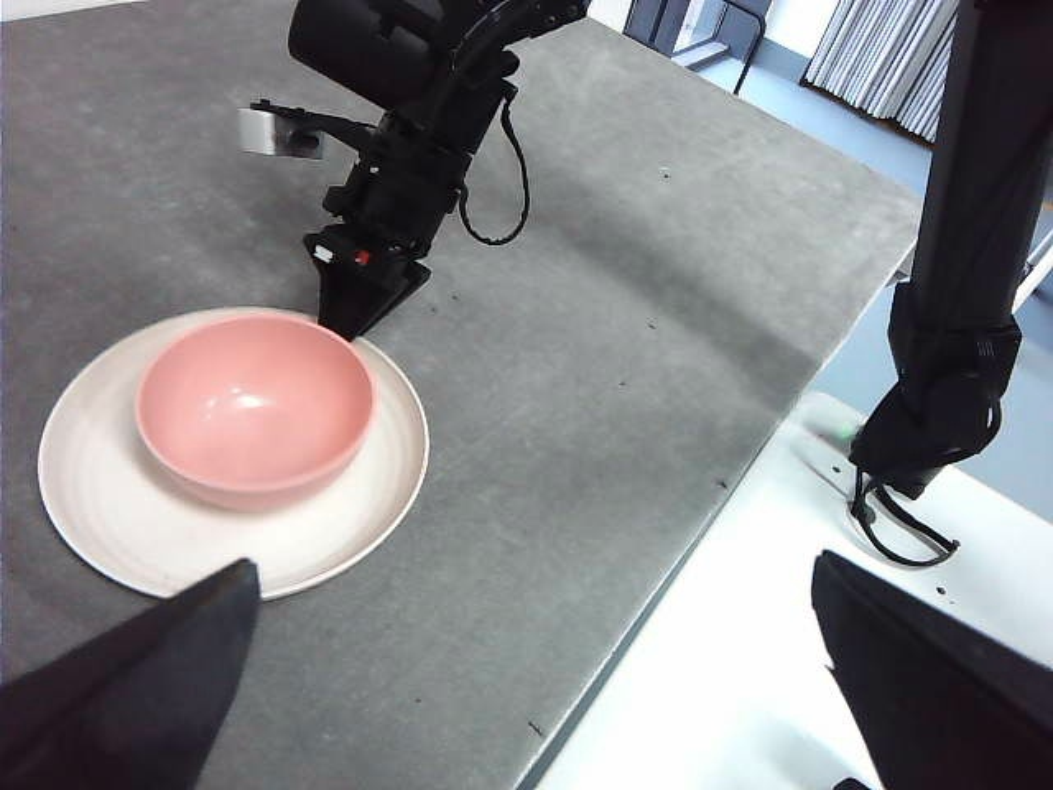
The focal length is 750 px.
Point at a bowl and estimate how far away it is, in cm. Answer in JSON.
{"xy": [257, 410], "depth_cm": 46.7}
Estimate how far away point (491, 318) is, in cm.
58.7
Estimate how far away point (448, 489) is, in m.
0.468
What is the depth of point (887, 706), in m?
0.099
